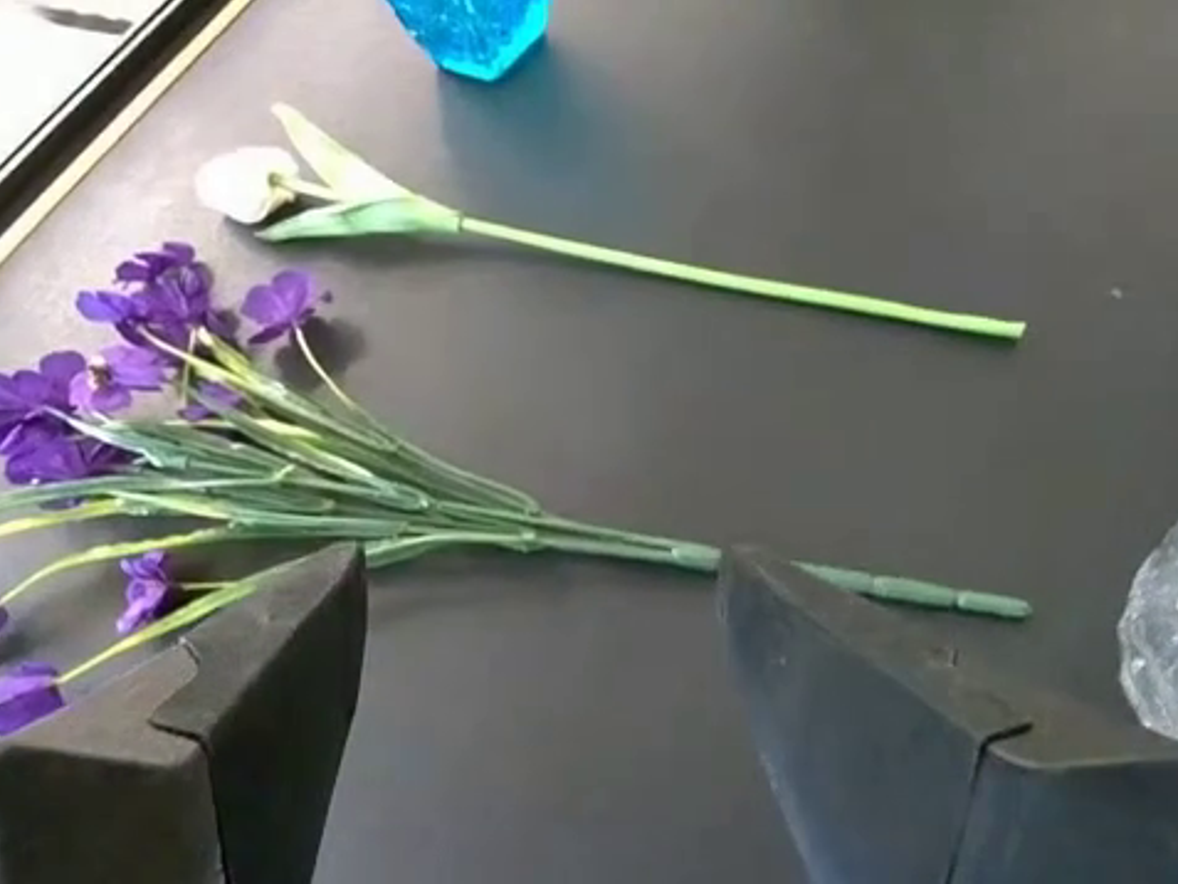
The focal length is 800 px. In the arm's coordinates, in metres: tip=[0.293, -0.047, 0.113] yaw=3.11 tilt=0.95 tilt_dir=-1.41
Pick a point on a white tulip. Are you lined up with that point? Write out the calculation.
White tulip: pixel (240, 191)
Spot straight below the gripper: (642, 766)
Error right in the picture ≈ -0.148 m
Error up in the picture ≈ 0.246 m
Picture right, in the arm's axes = (cos(yaw), sin(yaw)) = (cos(3.11), sin(3.11)) = (-1.000, 0.032)
Picture up, in the arm's axes = (-sin(yaw), cos(yaw)) = (-0.032, -1.000)
Move = error right × picture right + error up × picture up = -0.148 × (-1.000, 0.032) + 0.246 × (-0.032, -1.000) = (0.140, -0.251) m
Target = tip + move = (0.293, -0.047) + (0.140, -0.251) = (0.433, -0.298) m
Length of the move = √(0.140² + (-0.251)²) = 0.287 m
Lined up (within 0.02 m)? 0.287 ≥ 0.02, so no
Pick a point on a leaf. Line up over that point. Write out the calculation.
Leaf: pixel (388, 216)
Spot straight below the gripper: (642, 766)
Error right in the picture ≈ -0.077 m
Error up in the picture ≈ 0.211 m
Picture right, in the arm's axes = (cos(yaw), sin(yaw)) = (cos(3.11), sin(3.11)) = (-1.000, 0.032)
Picture up, in the arm's axes = (-sin(yaw), cos(yaw)) = (-0.032, -1.000)
Move = error right × picture right + error up × picture up = -0.077 × (-1.000, 0.032) + 0.211 × (-0.032, -1.000) = (0.070, -0.213) m
Target = tip + move = (0.293, -0.047) + (0.070, -0.213) = (0.363, -0.260) m
Length of the move = √(0.070² + (-0.213)²) = 0.224 m
Lined up before the move (within 0.02 m)? 0.224 ≥ 0.02, so no
